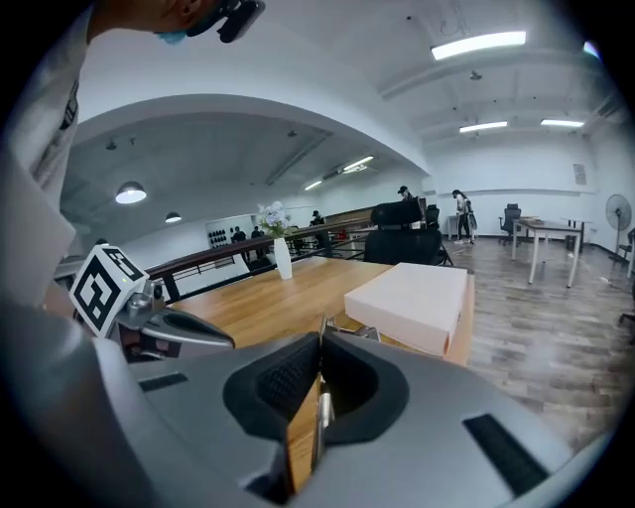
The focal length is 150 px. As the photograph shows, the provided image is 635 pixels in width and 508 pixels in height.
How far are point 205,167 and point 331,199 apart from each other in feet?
15.624

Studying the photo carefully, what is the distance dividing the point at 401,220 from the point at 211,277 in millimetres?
6132

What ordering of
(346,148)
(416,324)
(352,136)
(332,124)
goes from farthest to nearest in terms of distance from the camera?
(346,148)
(352,136)
(332,124)
(416,324)

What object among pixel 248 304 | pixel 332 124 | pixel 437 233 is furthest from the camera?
pixel 332 124

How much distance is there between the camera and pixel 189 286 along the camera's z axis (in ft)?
14.277

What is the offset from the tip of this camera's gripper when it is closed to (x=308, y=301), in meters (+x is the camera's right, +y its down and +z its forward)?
(-0.037, 0.090, 0.396)

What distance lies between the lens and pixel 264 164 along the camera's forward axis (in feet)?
14.508

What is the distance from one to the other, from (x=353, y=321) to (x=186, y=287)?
20.846ft

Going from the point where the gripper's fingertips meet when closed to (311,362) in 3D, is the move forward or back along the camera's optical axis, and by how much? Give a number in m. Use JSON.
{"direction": "back", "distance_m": 0.019}

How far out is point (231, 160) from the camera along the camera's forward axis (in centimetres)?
364.6

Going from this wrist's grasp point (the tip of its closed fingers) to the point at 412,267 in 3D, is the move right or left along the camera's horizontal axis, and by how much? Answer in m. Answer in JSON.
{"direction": "right", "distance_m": 0.327}

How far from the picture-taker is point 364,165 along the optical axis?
4713mm

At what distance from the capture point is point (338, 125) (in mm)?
1409

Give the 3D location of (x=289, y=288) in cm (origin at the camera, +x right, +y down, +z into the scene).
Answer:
(-13.7, 12.5, 63.5)

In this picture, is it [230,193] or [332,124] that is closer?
[332,124]

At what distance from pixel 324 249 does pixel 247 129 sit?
3518 mm

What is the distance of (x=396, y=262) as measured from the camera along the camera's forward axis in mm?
874

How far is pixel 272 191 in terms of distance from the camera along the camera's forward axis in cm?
619.7

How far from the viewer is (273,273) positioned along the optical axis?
2.958ft

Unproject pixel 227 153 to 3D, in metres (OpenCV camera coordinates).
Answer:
(-2.572, -2.930, 3.247)

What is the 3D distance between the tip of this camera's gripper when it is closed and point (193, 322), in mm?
162

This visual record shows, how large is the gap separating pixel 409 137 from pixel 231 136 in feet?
13.903

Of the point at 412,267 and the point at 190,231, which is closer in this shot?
the point at 412,267

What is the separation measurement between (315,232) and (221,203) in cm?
580.0

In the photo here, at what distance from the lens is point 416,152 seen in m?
2.968

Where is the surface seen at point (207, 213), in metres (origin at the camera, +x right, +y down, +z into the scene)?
(-4.388, -1.771, 4.901)
